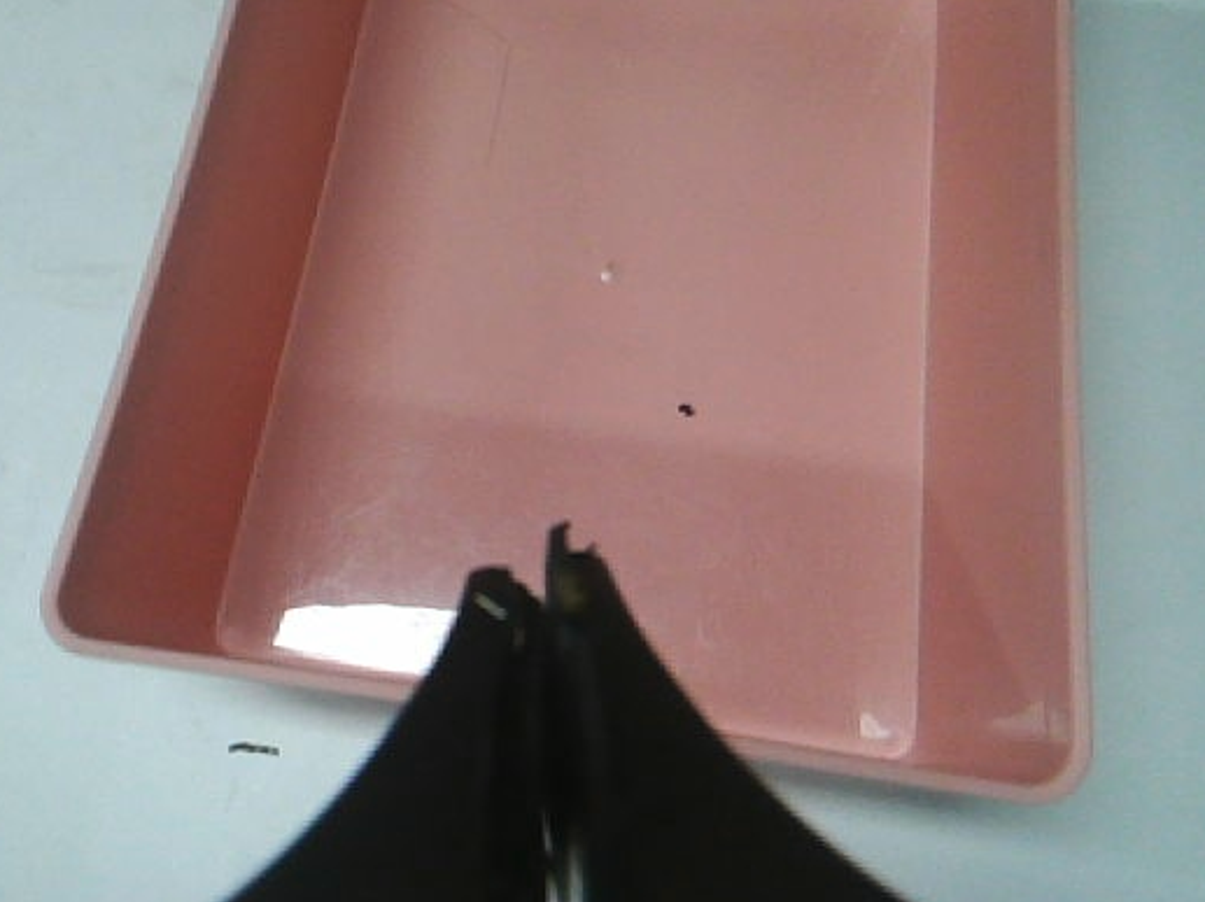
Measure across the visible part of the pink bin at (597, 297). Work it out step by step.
True size ≈ 23.6 cm
Opposite edges: (141, 302), (1073, 302)
Size in pixels = 1073 − 141 = 932 px
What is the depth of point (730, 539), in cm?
36.7
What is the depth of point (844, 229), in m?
0.41
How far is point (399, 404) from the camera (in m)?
0.39
